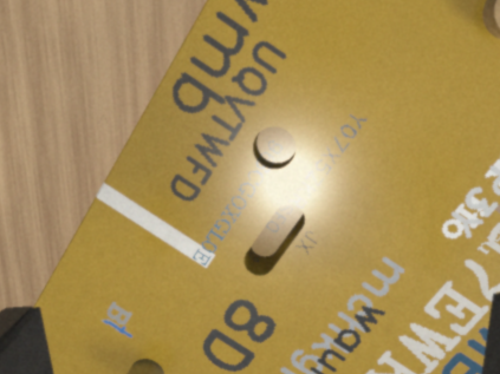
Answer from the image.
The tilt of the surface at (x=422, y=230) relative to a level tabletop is 0°.
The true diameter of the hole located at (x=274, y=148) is 10 mm.
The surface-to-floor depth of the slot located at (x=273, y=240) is 13 mm.
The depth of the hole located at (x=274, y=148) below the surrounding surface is 8 mm.
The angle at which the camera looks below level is 74°.
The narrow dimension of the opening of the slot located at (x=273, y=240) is 7 mm.
